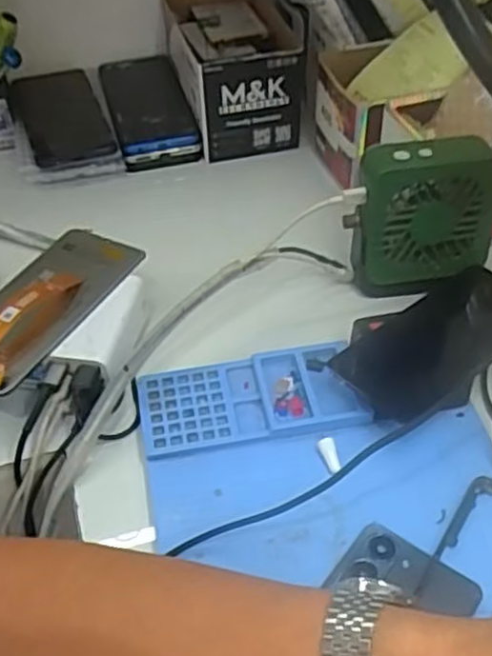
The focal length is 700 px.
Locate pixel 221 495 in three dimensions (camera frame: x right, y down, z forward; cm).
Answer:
(-1.5, 10.2, 41.7)

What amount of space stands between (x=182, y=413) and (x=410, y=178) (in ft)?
0.736

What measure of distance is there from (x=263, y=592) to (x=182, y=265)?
0.406 m

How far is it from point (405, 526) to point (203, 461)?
0.427ft

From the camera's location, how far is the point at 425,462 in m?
0.431

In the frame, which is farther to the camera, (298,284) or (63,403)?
(298,284)

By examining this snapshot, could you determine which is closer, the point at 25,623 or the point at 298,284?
the point at 25,623

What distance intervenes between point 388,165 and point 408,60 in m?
0.176

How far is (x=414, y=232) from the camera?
51.9cm

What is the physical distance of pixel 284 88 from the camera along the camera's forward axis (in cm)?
66.6

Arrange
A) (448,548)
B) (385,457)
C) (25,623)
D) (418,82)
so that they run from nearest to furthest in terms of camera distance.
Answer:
(25,623)
(448,548)
(385,457)
(418,82)

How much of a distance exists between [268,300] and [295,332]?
35mm

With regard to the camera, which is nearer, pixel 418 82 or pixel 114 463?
pixel 114 463

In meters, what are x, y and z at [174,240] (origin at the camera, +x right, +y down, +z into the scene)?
(-0.067, -0.080, 0.678)

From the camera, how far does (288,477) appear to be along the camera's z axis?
428 mm

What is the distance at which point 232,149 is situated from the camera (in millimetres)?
694

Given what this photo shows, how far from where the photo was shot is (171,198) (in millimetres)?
694

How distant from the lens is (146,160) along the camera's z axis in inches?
26.90

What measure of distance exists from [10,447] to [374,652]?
0.279m

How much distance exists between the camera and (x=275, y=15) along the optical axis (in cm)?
75.3

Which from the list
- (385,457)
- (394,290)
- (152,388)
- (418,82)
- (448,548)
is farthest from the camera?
(418,82)

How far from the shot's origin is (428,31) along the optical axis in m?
0.629

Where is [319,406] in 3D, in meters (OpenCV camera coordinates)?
(0.049, 0.052, 0.459)
